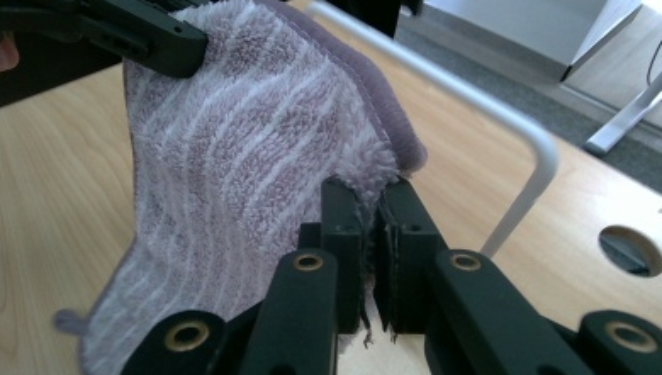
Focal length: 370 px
The camera depth at the point at (84, 229) is 0.321 m.
The image puts the point at (53, 253) at a depth of 0.307 m.
The point at (68, 31) appears at a camera distance of 0.124 m.
The 3D distance between the point at (362, 141) and the point at (84, 229) comes to 0.319 m.
The depth of the point at (440, 128) is 0.408 m.
